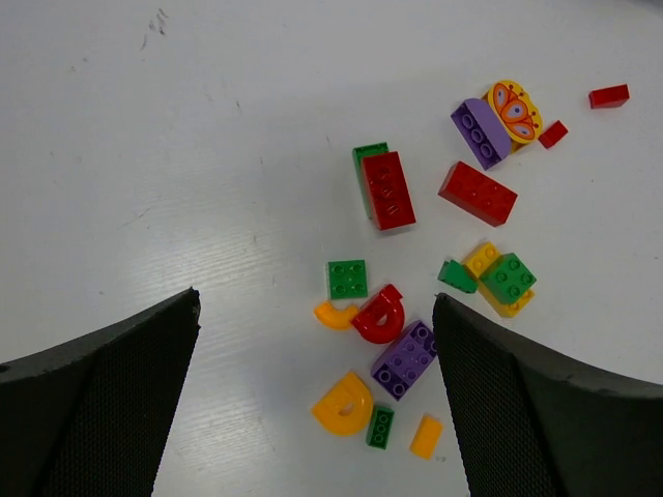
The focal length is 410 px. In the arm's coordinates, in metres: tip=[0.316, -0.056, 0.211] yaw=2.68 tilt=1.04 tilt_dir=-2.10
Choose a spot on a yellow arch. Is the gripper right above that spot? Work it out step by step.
Yellow arch: at (344, 409)
Spot straight below the gripper: (295, 307)
Error right in the picture ≈ 0.043 m
Error up in the picture ≈ -0.085 m
Picture right, in the arm's axes = (cos(yaw), sin(yaw)) = (cos(2.68), sin(2.68)) = (-0.895, 0.445)
Picture up, in the arm's axes = (-sin(yaw), cos(yaw)) = (-0.445, -0.895)
Move = error right × picture right + error up × picture up = 0.043 × (-0.895, 0.445) + (-0.085) × (-0.445, -0.895) = (-0.001, 0.095) m
New position = tip + move = (0.316, -0.056) + (-0.001, 0.095) = (0.315, 0.039) m
Distance to move = √((-0.001)² + 0.095²) = 0.095 m
Lined up (within 0.02 m)? 0.095 ≥ 0.02, so no
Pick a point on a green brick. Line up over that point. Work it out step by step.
Green brick: at (348, 280)
Spot straight below the gripper: (295, 307)
Error right in the picture ≈ 0.043 m
Error up in the picture ≈ 0.024 m
Picture right, in the arm's axes = (cos(yaw), sin(yaw)) = (cos(2.68), sin(2.68)) = (-0.895, 0.445)
Picture up, in the arm's axes = (-sin(yaw), cos(yaw)) = (-0.445, -0.895)
Move = error right × picture right + error up × picture up = 0.043 × (-0.895, 0.445) + 0.024 × (-0.445, -0.895) = (-0.049, -0.002) m
New position = tip + move = (0.316, -0.056) + (-0.049, -0.002) = (0.267, -0.058) m
Distance to move = √((-0.049)² + (-0.002)²) = 0.049 m
Lined up to begin with (within 0.02 m)? 0.049 ≥ 0.02, so no
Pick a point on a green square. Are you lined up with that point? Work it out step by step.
Green square: at (383, 414)
Spot straight below the gripper: (295, 307)
Error right in the picture ≈ 0.077 m
Error up in the picture ≈ -0.089 m
Picture right, in the arm's axes = (cos(yaw), sin(yaw)) = (cos(2.68), sin(2.68)) = (-0.895, 0.445)
Picture up, in the arm's axes = (-sin(yaw), cos(yaw)) = (-0.445, -0.895)
Move = error right × picture right + error up × picture up = 0.077 × (-0.895, 0.445) + (-0.089) × (-0.445, -0.895) = (-0.029, 0.114) m
New position = tip + move = (0.316, -0.056) + (-0.029, 0.114) = (0.287, 0.058) m
Distance to move = √((-0.029)² + 0.114²) = 0.118 m
Lined up (within 0.02 m)? 0.118 ≥ 0.02, so no
